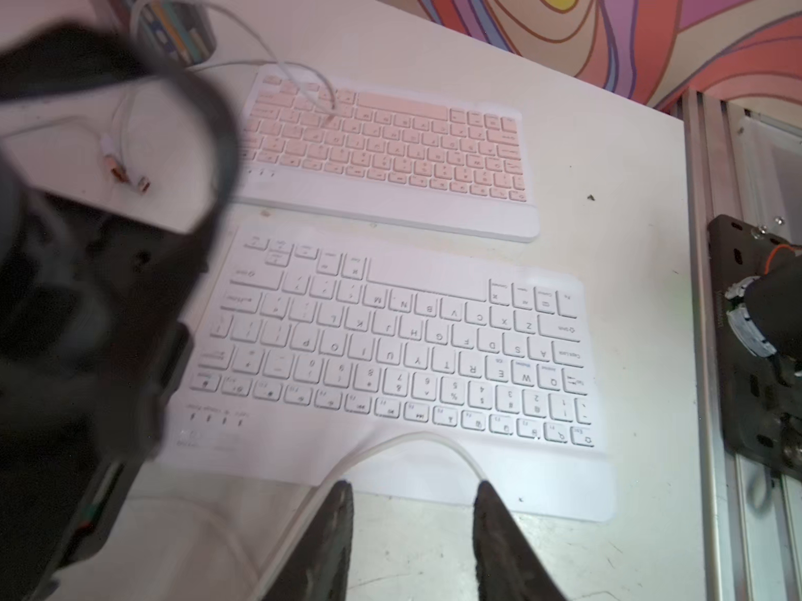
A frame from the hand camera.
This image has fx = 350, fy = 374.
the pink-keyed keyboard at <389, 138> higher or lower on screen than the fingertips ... higher
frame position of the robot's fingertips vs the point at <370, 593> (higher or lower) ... higher
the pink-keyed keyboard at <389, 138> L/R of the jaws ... left
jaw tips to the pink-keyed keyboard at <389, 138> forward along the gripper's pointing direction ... 0.262 meters
